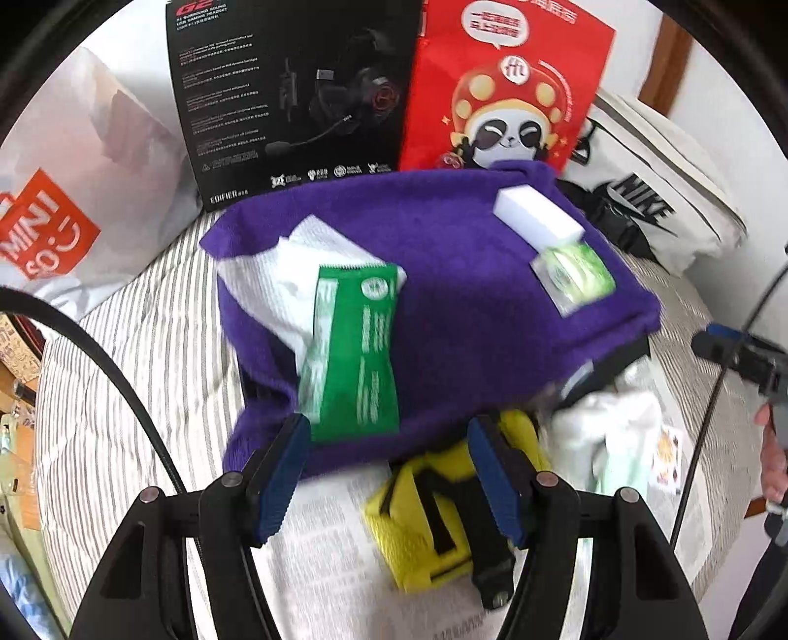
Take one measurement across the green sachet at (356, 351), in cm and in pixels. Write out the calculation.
Real size ≈ 4.8 cm
Edges: (306, 350), (389, 353)
Size in pixels = sqrt((389 - 306)^2 + (353 - 350)^2) = 83 px
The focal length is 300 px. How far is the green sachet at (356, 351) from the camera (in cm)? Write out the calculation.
Distance = focal length * real size / size in pixels = 300 * 4.8 / 83 = 17.3 cm
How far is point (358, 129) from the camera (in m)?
0.230
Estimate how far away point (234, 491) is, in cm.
6.6
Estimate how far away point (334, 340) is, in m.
0.174
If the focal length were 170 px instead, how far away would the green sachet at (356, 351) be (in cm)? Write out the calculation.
Distance = focal length * real size / size in pixels = 170 * 4.8 / 83 = 9.8 cm
